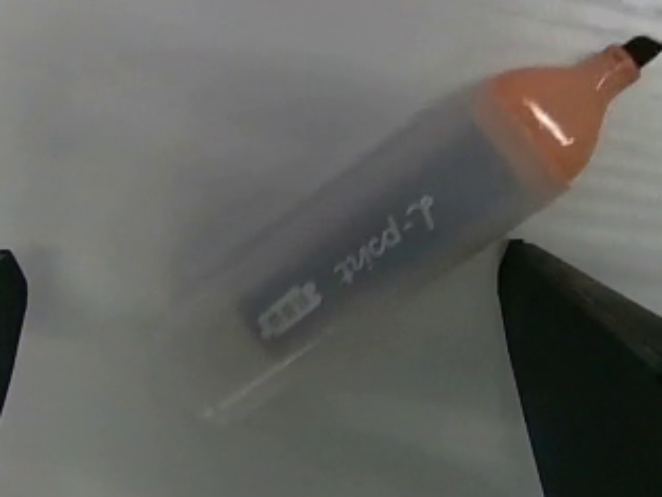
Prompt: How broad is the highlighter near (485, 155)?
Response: 1.0 in

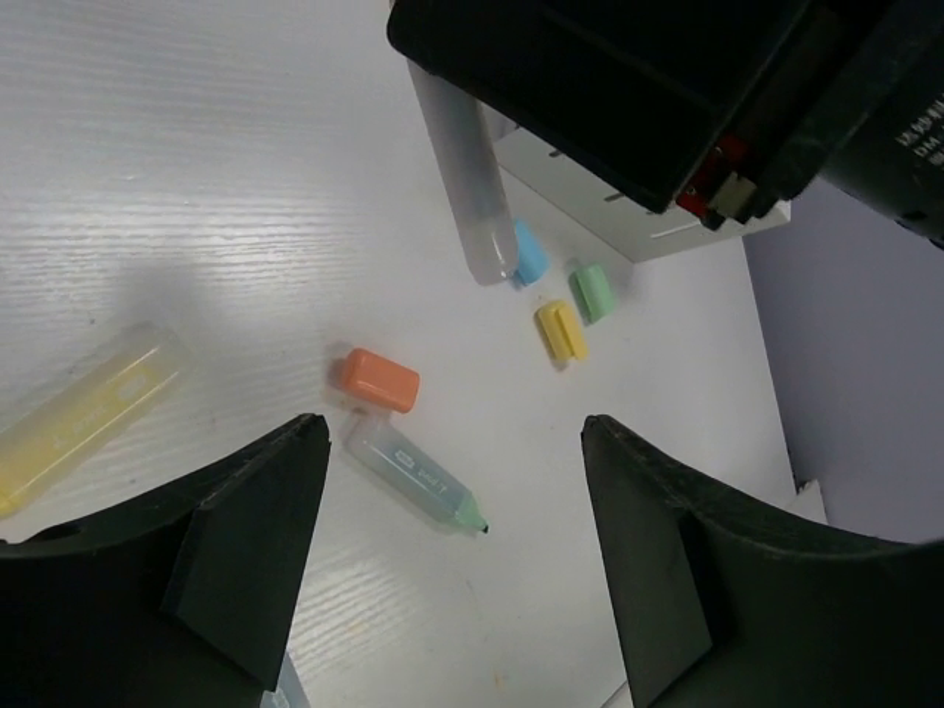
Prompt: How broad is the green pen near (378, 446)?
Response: 0.9 in

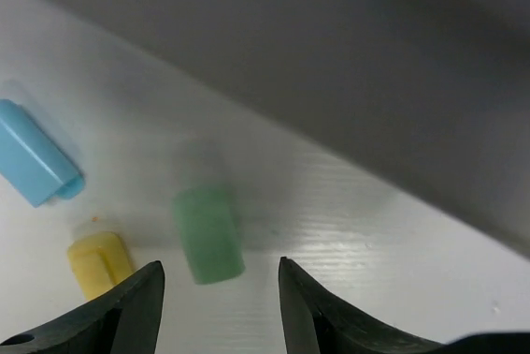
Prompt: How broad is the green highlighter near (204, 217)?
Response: 0.9 in

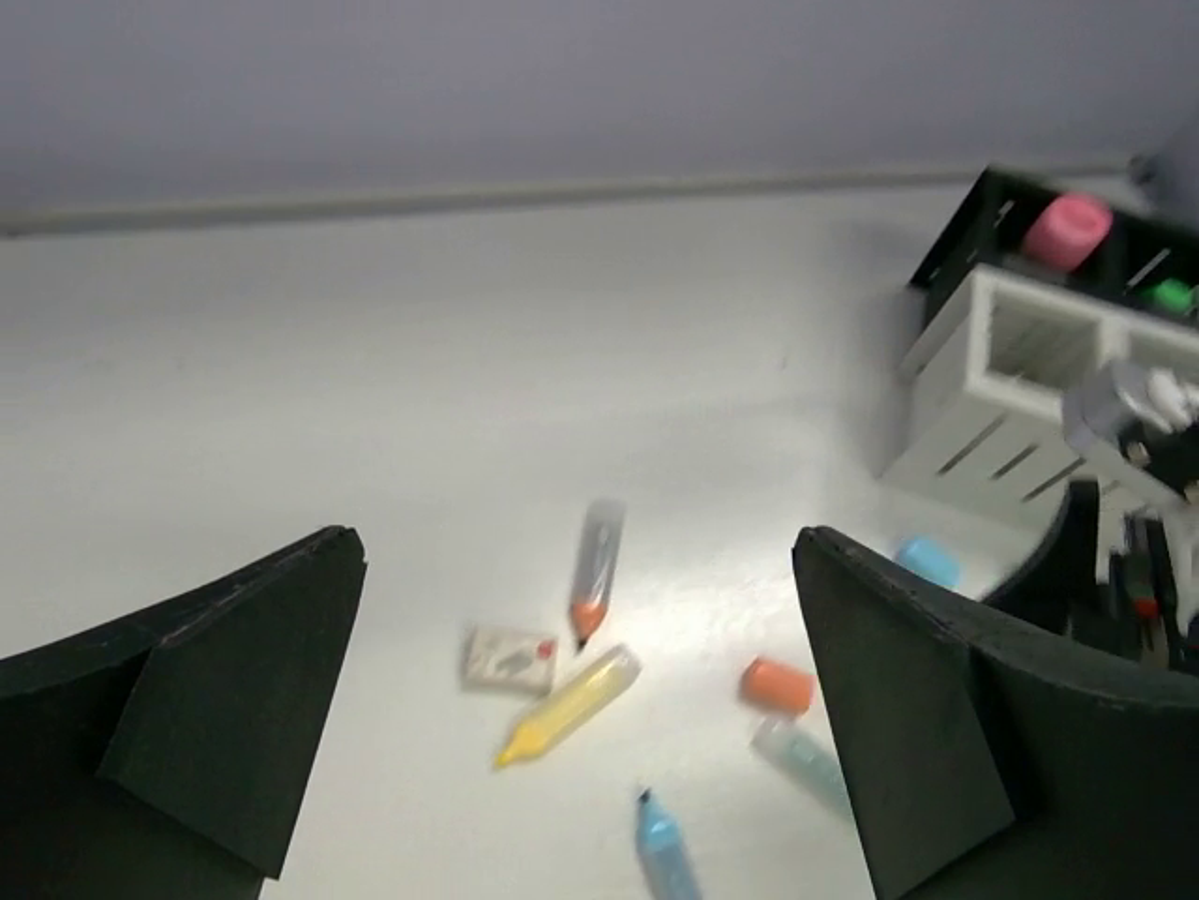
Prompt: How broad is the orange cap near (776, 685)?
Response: 1.1 in

